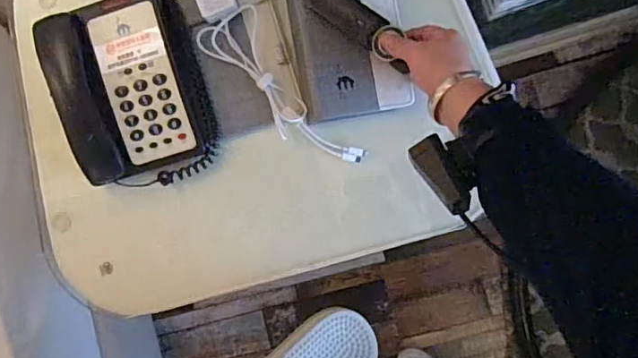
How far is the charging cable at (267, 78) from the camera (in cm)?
63.6
